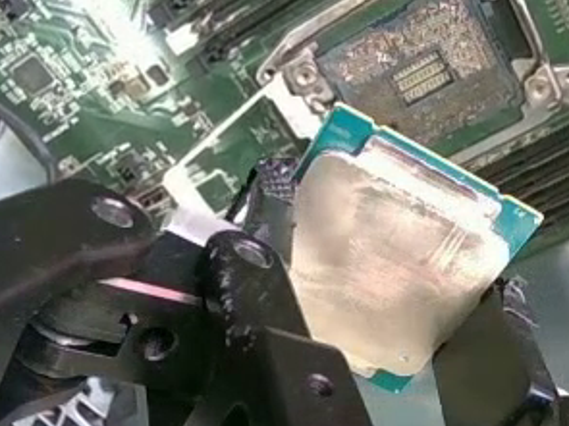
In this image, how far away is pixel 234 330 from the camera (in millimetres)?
95

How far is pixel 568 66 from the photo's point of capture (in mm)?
275

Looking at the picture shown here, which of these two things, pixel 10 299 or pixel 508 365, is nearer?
pixel 10 299

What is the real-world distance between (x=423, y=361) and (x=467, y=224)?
0.033 m

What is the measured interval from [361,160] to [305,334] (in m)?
0.047

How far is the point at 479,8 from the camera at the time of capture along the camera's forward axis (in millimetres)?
265

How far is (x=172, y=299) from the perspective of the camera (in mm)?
106

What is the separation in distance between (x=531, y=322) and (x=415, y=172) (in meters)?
0.036

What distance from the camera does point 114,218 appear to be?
106mm

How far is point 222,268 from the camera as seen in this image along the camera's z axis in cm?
10.7

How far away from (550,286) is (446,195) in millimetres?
177

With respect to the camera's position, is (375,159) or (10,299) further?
(375,159)

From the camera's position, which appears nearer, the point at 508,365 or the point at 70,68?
the point at 508,365

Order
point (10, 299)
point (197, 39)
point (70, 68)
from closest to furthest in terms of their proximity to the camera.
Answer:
point (10, 299)
point (197, 39)
point (70, 68)

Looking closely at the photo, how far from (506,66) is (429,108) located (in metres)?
0.031

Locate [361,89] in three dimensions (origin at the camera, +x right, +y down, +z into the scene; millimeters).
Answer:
(28, -44, 282)

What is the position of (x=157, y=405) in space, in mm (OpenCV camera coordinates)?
(-18, 28, 109)

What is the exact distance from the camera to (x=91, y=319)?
0.336ft

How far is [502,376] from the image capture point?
0.426ft

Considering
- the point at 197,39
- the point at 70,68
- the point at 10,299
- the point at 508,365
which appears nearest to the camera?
the point at 10,299

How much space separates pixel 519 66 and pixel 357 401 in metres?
0.216

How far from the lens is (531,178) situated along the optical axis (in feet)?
0.961

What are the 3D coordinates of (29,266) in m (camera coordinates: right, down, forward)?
(-0.029, 0.006, 0.088)
